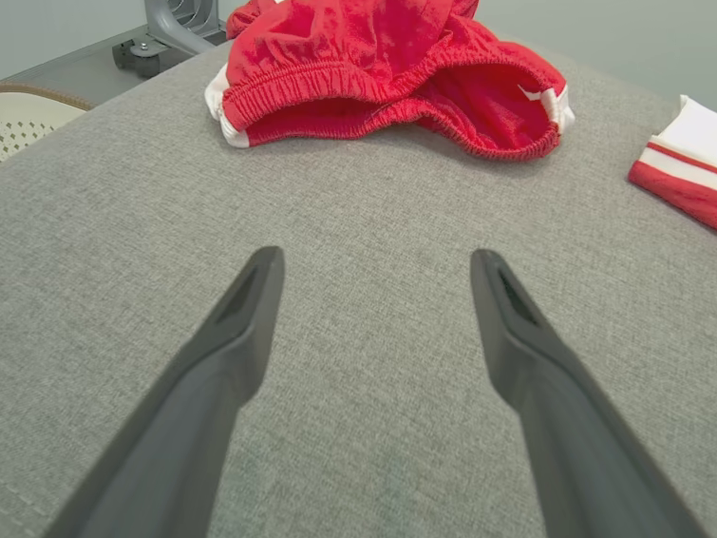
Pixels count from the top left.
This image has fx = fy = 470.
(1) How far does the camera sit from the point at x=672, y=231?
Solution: 0.249 m
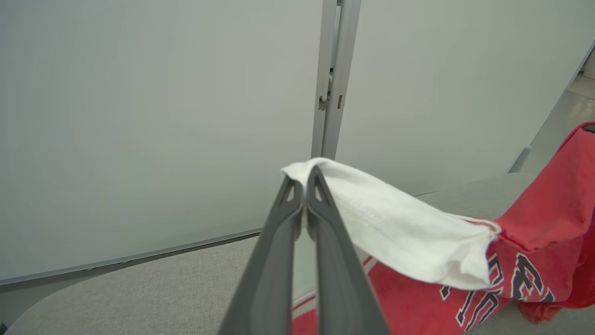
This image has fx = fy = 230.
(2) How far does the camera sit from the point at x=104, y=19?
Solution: 0.358 m
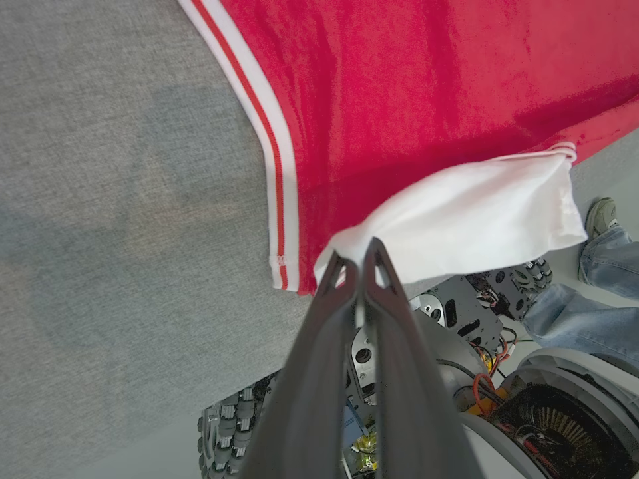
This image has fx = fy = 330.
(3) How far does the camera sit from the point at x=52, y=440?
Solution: 0.183 m
